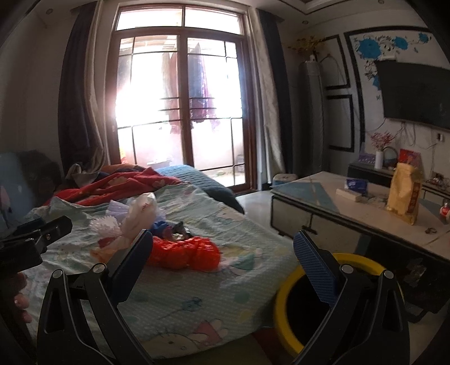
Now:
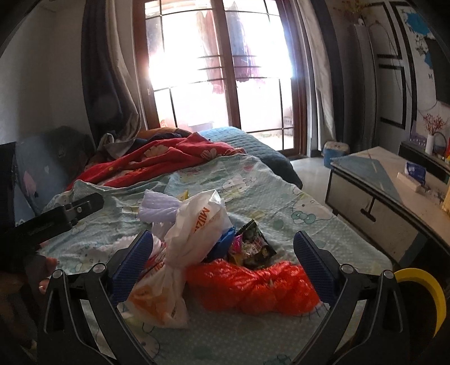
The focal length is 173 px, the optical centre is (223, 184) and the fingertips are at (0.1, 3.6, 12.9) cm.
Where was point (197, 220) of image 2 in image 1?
[141, 208]
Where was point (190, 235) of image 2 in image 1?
[136, 216]
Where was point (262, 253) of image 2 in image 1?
[185, 237]
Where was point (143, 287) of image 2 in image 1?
[105, 249]
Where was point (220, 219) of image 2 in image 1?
[153, 206]
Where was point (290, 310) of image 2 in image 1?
[197, 264]
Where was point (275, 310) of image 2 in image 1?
[189, 267]
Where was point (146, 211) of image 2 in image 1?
[110, 212]
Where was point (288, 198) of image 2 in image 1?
[214, 210]
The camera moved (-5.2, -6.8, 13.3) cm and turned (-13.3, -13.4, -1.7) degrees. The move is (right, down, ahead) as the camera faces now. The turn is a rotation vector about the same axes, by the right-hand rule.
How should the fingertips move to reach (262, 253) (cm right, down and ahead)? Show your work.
In image 1: (185, 237)
Lens distortion: small
With the camera's turn undone = (185, 237) rotated by (13.3, 13.4, 1.7) degrees = (226, 194)
Parallax in y = 194 − 253 = -59 px
Pixels from centre = 194 − 184 = 10 px
Depth = (focal length × move down − pixels from centre × move ahead) / parallax = (173 × (-6.8) − 10 × 13.3) / (-59) = (-1176.4 − 133) / (-59) = -1309.4 / (-59) = 22.2 cm
Right of the camera ≈ 5.3 cm
Down from the camera ≈ 9.6 cm
Offset = (right, down, depth) − fingertips = (5.3, 9.6, 22.2) − (0.1, 3.6, 12.9) = (5.2, 6.0, 9.3) cm
Would the fingertips close on that exact spot? no
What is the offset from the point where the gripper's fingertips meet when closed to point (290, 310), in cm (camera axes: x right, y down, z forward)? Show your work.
In image 1: (197, 264)
Lens distortion: too large to triangulate
Depth by eye ≈ 13.7 cm
Right of the camera ≈ 7.1 cm
Down from the camera ≈ 13.4 cm
Offset = (right, down, depth) − fingertips = (7.1, 13.4, 13.7) − (0.1, 3.6, 12.9) = (7.0, 9.8, 0.8) cm
Would the fingertips close on that exact spot? no
